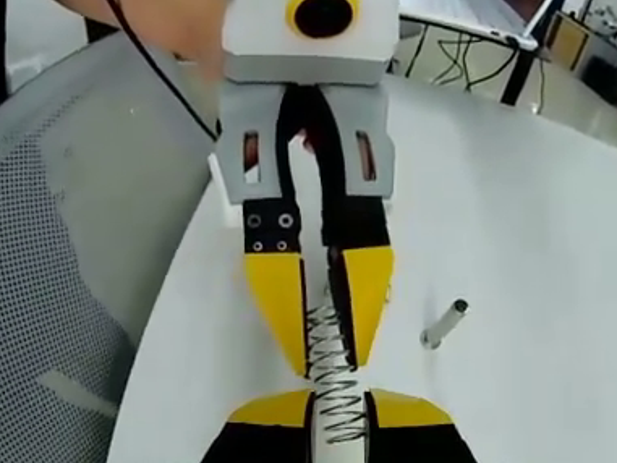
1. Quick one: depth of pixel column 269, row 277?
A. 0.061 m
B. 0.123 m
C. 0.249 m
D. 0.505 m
B
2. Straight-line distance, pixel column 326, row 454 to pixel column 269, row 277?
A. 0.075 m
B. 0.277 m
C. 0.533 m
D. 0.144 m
D
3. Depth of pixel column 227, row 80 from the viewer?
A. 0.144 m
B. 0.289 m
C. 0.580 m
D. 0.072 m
A
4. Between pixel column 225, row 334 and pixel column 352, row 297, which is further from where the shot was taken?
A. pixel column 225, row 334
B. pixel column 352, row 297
A
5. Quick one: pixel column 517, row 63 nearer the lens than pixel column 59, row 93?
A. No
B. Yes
A
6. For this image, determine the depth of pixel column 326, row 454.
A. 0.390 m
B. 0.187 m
B
